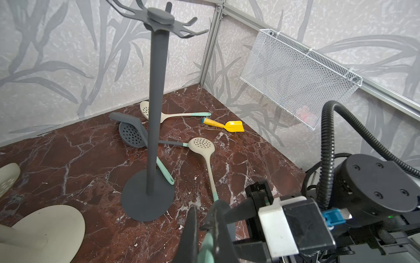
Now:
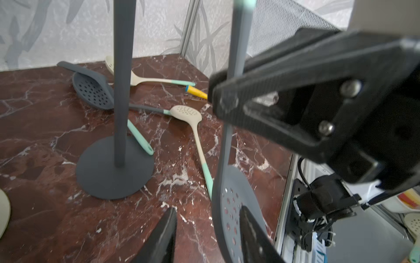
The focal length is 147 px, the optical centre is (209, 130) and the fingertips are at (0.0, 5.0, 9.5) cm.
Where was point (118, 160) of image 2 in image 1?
[149, 189]
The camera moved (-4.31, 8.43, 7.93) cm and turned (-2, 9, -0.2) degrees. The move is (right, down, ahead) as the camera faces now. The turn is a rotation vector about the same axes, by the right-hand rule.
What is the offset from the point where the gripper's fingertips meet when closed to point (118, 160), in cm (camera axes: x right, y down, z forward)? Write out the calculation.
Same point in image 1: (149, 189)
Lens distortion: small, but non-square pixels can throw off triangulation
Estimated depth ≈ 29.4 cm
Right of the camera ≈ -18.1 cm
Down from the camera ≈ 5.6 cm
From the fingertips = (right, down, depth) - fingertips = (-18.1, 5.6, 29.4) - (0.0, 5.0, 9.5) = (-18.1, 0.6, 19.9) cm
Between the fingers? no
